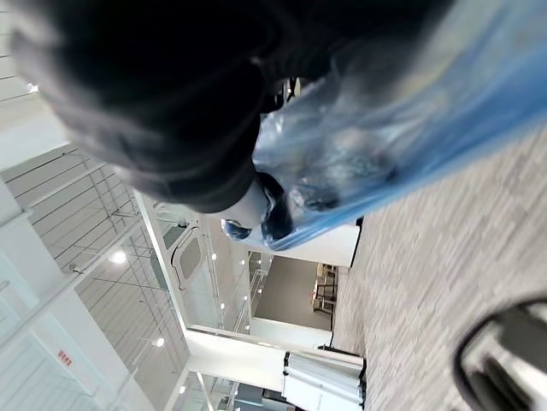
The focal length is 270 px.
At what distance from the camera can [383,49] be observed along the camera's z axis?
0.071 metres

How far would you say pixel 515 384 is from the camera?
0.135 meters

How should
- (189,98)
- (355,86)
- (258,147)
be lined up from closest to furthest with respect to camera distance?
(189,98)
(355,86)
(258,147)

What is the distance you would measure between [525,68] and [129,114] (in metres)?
0.094

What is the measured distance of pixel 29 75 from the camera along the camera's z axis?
0.043m

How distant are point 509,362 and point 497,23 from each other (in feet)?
0.546

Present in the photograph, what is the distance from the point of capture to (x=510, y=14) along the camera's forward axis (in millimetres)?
62

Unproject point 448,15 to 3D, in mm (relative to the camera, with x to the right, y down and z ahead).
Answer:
(54, -58, 78)

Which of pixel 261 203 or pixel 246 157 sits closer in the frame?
pixel 246 157

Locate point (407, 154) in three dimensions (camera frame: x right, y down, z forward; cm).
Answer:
(5.3, -2.3, 9.9)

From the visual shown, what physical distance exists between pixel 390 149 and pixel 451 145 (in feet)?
0.123

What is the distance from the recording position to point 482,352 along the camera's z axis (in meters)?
0.169

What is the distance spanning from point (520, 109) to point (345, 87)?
1.91 inches

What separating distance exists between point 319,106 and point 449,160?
2.44 inches

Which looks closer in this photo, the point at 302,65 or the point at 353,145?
the point at 302,65

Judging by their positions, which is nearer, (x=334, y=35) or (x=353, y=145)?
(x=334, y=35)

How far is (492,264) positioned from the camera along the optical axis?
0.590 feet

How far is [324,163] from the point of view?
13.7cm

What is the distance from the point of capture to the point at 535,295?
0.139 metres

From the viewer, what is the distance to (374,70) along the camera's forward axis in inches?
3.00

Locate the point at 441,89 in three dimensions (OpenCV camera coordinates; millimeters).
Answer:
(50, -35, 75)

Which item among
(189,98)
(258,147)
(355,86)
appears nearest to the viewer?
(189,98)

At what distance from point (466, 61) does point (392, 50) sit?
1.9cm
